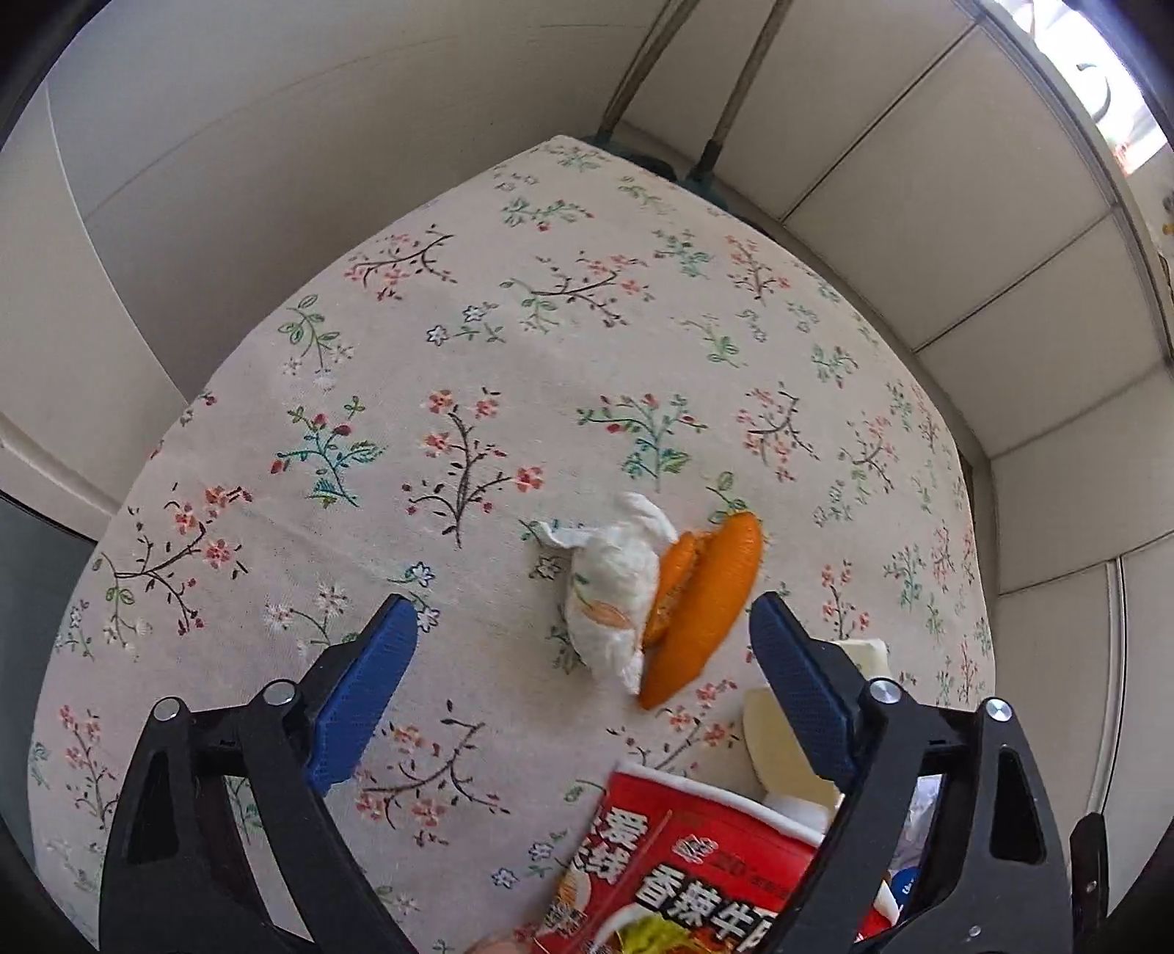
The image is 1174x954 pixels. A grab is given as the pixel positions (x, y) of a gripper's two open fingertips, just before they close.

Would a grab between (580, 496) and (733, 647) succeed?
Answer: Yes

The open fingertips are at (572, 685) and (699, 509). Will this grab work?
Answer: Yes

